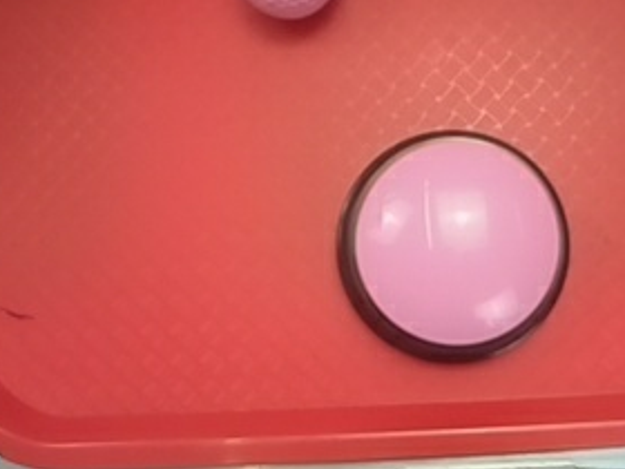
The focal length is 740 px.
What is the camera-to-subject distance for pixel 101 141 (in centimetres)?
30.5

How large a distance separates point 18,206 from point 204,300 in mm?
83

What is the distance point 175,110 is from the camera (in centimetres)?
30.2

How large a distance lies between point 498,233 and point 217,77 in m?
0.129

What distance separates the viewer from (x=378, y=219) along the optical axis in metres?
0.254

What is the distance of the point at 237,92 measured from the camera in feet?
0.984

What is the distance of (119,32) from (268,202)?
9.2 cm

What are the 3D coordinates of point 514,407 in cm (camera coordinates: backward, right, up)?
(-26.9, 7.5, -6.5)

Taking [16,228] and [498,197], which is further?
[16,228]

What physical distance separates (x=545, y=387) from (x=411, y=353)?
0.053m

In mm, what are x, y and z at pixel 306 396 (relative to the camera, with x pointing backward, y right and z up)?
(-283, -3, -62)

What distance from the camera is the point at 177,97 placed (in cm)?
30.3

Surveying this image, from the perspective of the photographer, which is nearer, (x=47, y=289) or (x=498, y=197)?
(x=498, y=197)

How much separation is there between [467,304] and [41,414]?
170 mm

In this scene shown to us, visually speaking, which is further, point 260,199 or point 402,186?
point 260,199

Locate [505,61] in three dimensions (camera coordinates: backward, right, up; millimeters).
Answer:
(-287, 75, 69)

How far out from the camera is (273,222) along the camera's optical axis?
0.292 metres

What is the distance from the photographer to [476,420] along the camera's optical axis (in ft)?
0.872

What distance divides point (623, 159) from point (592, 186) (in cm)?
1.7

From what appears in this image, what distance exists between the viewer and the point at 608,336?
26.9cm

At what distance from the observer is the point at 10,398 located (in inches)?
11.62
